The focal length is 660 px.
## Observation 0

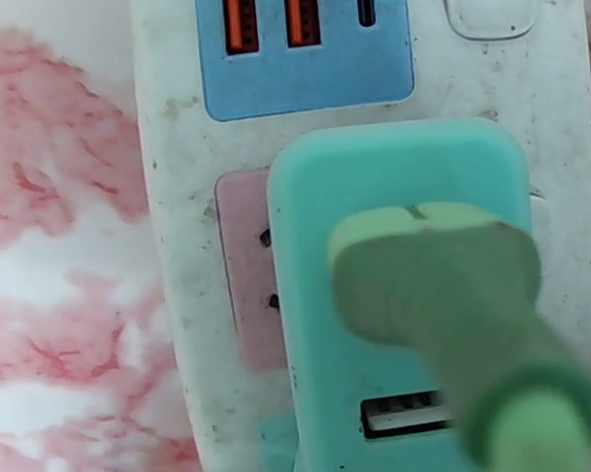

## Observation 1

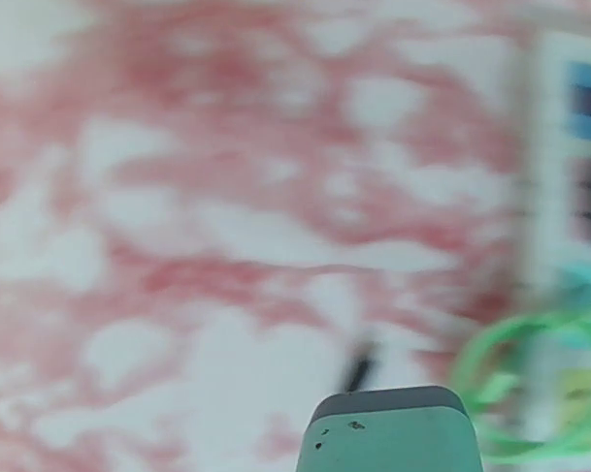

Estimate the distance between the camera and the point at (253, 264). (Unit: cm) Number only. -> 26.2
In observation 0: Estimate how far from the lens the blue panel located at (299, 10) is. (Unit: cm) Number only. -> 10.0
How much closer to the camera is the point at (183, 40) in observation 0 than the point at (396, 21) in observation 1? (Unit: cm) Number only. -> 17.4
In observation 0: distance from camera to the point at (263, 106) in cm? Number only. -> 10.2
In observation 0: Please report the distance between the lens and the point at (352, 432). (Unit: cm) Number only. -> 6.6
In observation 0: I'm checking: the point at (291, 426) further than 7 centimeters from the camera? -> Yep
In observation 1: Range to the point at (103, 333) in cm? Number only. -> 25.6
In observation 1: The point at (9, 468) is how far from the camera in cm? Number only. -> 24.8
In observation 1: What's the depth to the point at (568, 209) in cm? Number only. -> 23.9
